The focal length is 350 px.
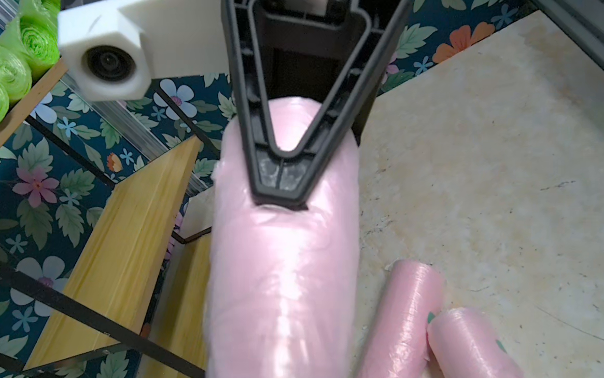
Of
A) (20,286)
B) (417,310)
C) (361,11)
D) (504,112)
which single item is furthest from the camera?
(504,112)

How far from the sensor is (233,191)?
9.9 centimetres

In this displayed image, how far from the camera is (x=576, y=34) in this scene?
0.487m

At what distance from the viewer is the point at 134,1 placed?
150mm

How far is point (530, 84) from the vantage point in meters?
0.483

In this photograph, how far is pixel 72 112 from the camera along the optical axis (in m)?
0.667

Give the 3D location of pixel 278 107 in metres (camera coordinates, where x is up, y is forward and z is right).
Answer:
(0.023, 0.108, -0.008)

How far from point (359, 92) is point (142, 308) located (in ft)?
1.082

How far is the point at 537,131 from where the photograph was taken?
1.414 ft

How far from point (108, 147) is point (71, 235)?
20.3 centimetres

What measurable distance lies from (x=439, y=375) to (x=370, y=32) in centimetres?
31.1

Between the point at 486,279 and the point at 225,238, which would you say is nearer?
the point at 225,238

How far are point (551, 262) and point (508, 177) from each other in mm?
111

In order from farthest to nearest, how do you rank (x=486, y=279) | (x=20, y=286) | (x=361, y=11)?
(x=486, y=279) > (x=20, y=286) > (x=361, y=11)

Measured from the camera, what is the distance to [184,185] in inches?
18.59

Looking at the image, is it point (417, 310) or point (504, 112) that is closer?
point (417, 310)

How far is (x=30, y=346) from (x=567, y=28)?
2.815 ft

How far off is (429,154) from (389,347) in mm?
277

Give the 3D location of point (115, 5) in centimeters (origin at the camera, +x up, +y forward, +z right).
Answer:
(7.4, 15.1, -8.2)

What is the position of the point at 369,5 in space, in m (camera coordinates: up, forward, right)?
(0.059, 0.126, 0.023)

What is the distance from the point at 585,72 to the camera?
447 mm

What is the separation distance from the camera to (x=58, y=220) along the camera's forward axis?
0.568 m
